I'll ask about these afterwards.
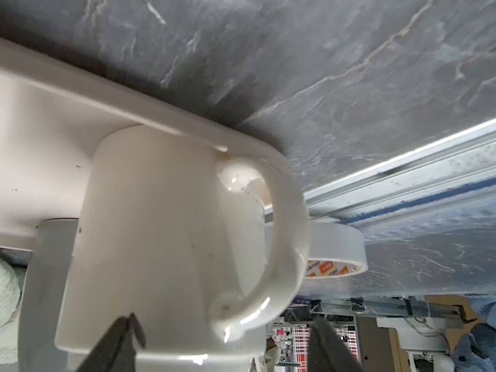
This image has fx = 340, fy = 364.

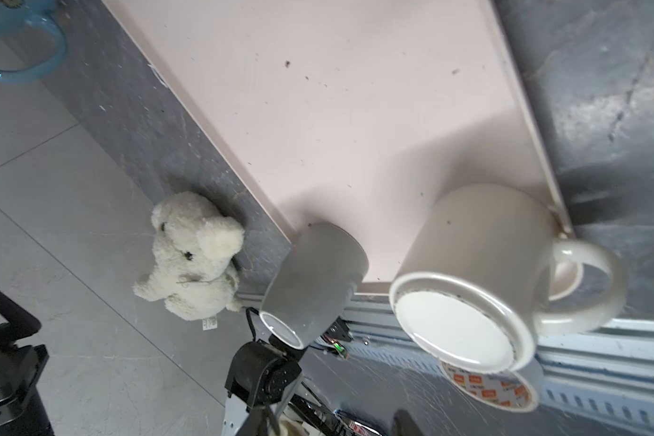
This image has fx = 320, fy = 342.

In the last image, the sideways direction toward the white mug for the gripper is right.
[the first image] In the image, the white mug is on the left.
